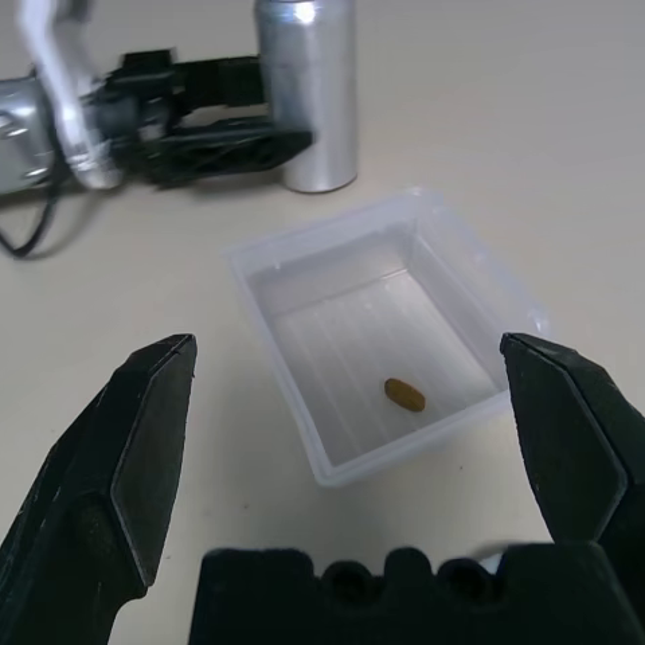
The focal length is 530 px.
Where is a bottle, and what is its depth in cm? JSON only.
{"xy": [307, 39], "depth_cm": 26.2}
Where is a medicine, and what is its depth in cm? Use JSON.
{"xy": [402, 393], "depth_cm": 22.0}
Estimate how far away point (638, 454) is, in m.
0.08
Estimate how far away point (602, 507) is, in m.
0.08
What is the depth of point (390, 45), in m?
0.45
